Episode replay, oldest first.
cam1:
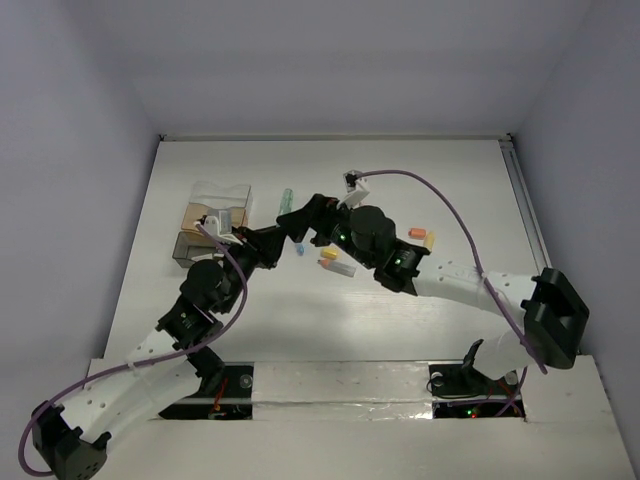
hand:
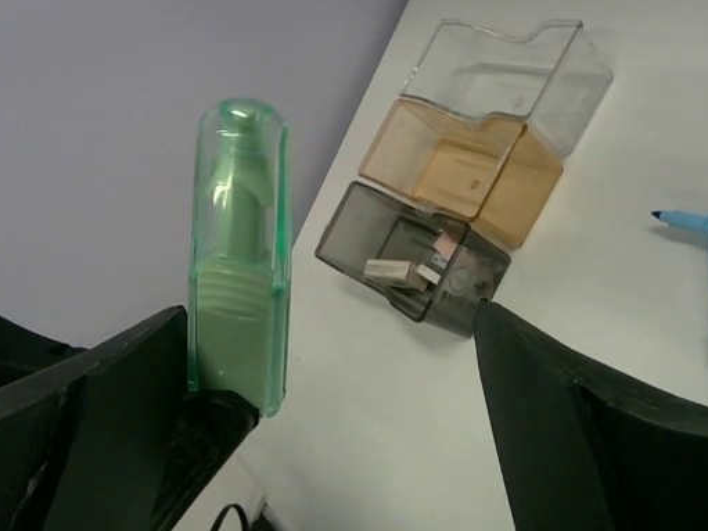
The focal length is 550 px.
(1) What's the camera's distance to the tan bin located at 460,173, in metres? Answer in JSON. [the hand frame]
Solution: {"result_m": 0.498}
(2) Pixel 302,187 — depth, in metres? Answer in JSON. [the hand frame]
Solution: {"result_m": 0.677}
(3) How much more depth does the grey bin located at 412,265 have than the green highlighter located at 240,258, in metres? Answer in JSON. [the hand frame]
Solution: {"result_m": 0.333}
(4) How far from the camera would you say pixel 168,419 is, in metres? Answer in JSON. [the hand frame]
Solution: {"result_m": 0.134}
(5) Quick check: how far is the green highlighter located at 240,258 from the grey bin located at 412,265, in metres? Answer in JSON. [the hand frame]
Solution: {"result_m": 0.342}
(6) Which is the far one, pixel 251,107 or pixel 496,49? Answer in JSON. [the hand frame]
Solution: {"result": "pixel 496,49"}
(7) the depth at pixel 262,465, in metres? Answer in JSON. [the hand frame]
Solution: {"result_m": 0.564}
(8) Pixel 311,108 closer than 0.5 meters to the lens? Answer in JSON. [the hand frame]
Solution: {"result": false}
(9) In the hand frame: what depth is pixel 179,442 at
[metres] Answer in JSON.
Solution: {"result_m": 0.150}
